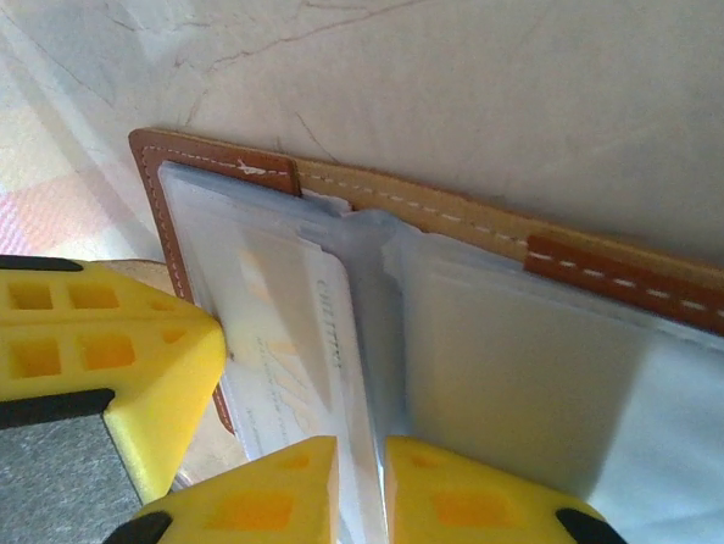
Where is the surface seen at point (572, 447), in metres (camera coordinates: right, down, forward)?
(0.028, 0.024, 0.065)

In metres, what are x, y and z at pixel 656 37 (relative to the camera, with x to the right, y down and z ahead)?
(0.028, -0.022, 0.046)

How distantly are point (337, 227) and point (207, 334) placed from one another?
54 mm

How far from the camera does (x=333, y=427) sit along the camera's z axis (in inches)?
3.75

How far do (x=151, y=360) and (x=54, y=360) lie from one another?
0.058 ft

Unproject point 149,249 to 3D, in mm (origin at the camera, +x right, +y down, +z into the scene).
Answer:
(-67, -7, 150)

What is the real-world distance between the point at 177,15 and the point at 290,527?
90 mm

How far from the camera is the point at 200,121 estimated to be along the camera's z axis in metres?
0.100

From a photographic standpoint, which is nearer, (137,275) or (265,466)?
(265,466)

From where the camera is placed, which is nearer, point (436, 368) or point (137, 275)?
point (436, 368)

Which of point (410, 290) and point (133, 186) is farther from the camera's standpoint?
point (133, 186)

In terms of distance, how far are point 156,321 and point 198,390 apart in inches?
0.73

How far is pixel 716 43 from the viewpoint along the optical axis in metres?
0.043

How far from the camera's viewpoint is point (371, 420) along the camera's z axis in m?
0.086

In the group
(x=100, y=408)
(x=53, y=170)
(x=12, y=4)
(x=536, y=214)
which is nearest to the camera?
(x=536, y=214)

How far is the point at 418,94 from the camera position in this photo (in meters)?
0.065

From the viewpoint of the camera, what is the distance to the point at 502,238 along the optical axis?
2.42 inches

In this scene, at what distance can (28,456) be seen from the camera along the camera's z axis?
77 millimetres

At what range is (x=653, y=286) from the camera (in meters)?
0.051

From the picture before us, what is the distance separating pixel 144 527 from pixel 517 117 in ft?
0.225

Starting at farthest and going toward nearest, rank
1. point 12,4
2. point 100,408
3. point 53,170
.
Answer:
point 53,170 > point 12,4 > point 100,408

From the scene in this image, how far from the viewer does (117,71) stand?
0.113m

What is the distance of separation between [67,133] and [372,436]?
13.6 cm
